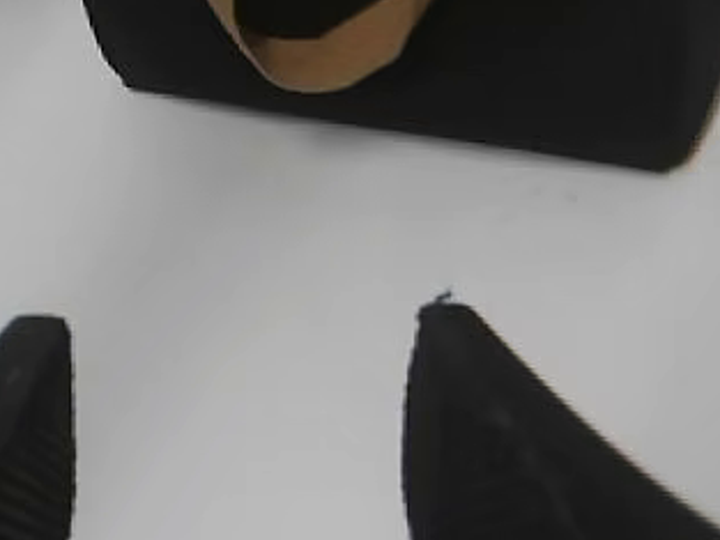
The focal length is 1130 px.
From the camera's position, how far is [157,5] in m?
0.434

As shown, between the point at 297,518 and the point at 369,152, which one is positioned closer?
the point at 297,518

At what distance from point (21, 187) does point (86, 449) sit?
12.8 centimetres

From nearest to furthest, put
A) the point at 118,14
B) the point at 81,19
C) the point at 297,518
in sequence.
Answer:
the point at 297,518
the point at 118,14
the point at 81,19

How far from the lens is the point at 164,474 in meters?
0.407

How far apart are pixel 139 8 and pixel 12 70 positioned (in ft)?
0.348

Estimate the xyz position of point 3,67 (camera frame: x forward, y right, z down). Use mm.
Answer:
(515, -168, -95)

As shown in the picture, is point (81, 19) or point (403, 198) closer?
point (403, 198)

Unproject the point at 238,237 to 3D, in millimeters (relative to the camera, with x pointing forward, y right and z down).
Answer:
(446, -48, -13)

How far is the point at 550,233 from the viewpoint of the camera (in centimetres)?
41.9

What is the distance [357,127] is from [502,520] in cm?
37.5

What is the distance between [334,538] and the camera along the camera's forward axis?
38.5 cm

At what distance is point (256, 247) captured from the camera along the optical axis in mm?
442

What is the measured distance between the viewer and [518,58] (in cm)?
39.3

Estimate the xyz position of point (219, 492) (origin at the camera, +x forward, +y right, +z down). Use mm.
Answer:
(399, -49, 77)

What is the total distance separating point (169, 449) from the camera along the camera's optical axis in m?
0.411

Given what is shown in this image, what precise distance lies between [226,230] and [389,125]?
77 mm

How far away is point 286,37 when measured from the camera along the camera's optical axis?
419mm

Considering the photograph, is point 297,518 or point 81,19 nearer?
point 297,518

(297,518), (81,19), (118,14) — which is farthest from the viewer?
(81,19)

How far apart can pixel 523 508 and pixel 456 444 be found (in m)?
0.016

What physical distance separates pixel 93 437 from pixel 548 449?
349 millimetres

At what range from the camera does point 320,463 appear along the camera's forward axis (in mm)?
397
